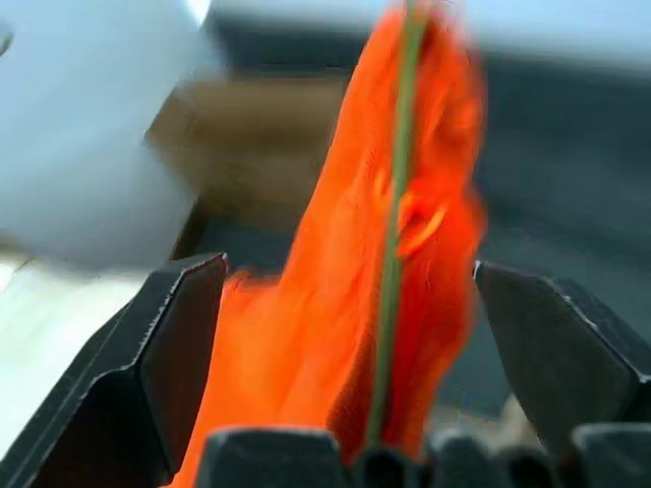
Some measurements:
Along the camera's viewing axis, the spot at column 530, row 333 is 3.3 inches out.
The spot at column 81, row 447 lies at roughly 2.2 inches from the camera.
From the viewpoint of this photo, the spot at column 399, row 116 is 4.6 inches away.
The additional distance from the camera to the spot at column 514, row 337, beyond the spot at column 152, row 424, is 1.0 inches.
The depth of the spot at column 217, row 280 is 4.0 inches.
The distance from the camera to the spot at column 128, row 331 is 2.6 inches.
